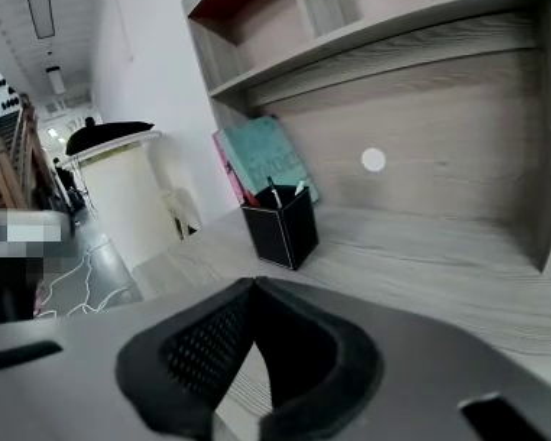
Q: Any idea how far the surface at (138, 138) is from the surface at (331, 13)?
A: About 29.7 in apart.
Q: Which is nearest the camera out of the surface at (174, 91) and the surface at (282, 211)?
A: The surface at (282, 211), by the look of it.
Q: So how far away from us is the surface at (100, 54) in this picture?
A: Roughly 57.8 in.
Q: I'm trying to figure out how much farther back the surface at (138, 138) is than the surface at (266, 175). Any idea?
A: My estimate is 8.4 in.
